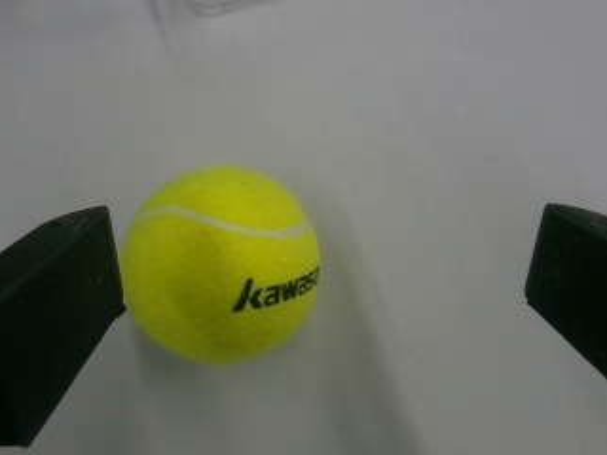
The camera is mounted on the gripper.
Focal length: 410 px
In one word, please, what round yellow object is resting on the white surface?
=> Ball
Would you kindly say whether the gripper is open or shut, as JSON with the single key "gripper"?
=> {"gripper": "open"}
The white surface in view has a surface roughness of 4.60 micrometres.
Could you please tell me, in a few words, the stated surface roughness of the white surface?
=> 4.60 micrometres
Give the depth of the surface at <562, 40> relative to the camera. In cm, please. Roughly is fine.
=> 24 cm
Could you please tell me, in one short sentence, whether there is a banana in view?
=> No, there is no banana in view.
